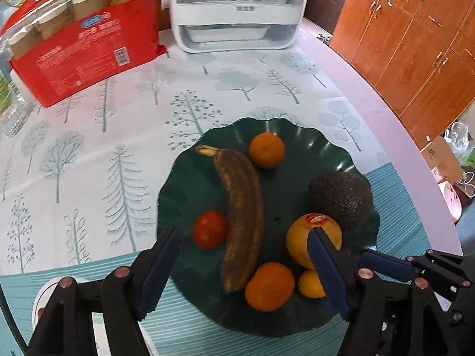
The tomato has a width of 3.3 cm.
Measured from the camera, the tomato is 18.6 cm away.
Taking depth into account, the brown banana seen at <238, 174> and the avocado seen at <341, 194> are 10.2 cm apart.
